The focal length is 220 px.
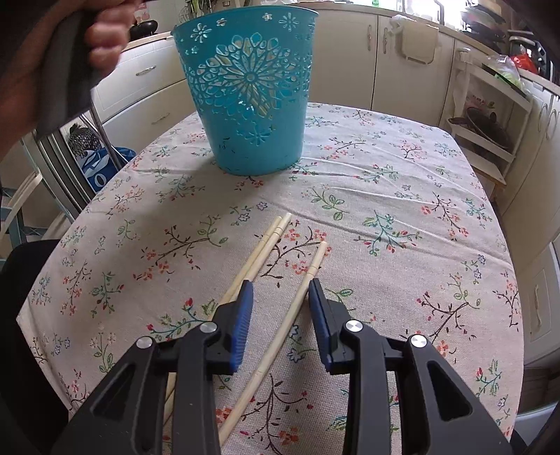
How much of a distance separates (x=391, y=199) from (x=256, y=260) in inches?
5.20

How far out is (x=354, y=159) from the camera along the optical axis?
0.725 feet

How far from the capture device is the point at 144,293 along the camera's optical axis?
0.132 m

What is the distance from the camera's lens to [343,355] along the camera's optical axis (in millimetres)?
66

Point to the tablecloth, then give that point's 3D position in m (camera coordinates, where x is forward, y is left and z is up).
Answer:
[403,195], at (0.180, -0.116, 0.037)

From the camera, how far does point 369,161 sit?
21.7 centimetres

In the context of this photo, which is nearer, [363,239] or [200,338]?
[200,338]

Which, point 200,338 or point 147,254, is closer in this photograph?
point 200,338

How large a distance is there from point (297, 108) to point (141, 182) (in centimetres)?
20.3

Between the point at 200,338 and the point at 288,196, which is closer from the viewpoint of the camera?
the point at 200,338

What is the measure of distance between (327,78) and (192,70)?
1.062m

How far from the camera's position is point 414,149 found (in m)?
0.234

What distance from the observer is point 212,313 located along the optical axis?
0.122 m

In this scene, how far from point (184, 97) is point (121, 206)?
135.2 cm

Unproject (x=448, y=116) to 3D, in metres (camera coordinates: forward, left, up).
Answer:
(0.703, -0.829, 0.589)

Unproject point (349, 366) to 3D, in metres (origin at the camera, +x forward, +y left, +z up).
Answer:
(0.063, -0.024, -0.047)

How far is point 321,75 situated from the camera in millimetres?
886

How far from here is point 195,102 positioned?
16.2cm
